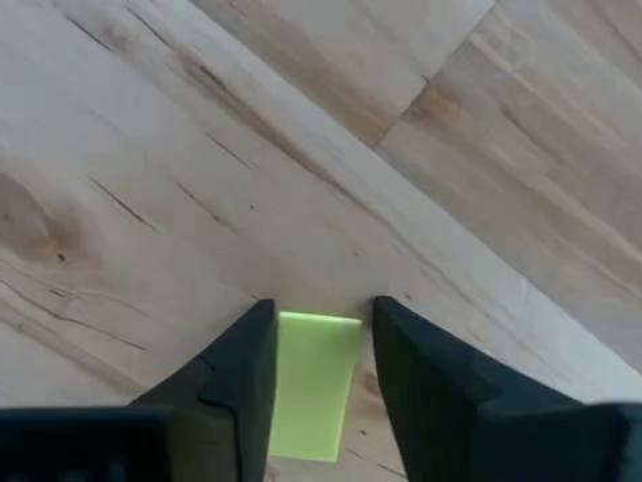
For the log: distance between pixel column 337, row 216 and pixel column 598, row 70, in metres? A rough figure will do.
~0.06m.

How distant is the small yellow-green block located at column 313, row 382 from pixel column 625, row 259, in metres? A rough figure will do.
~0.07m.

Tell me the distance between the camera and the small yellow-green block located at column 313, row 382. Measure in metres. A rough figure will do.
~0.10m.

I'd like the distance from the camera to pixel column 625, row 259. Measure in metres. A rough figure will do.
~0.10m.

